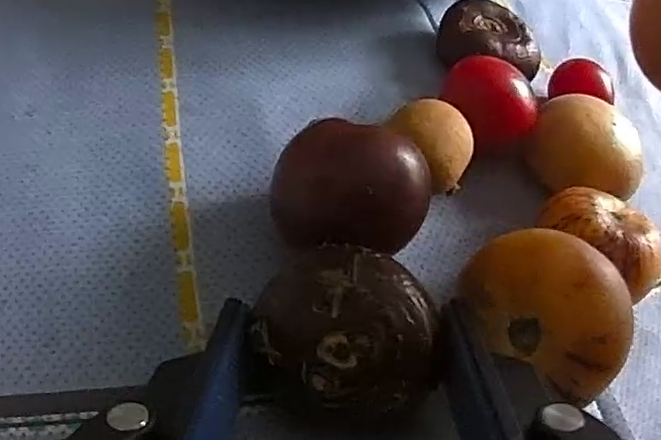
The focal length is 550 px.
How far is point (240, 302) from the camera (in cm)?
12.0
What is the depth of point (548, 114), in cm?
17.0
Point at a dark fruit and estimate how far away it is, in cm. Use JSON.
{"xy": [349, 182], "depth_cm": 12.3}
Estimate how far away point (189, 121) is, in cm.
16.2
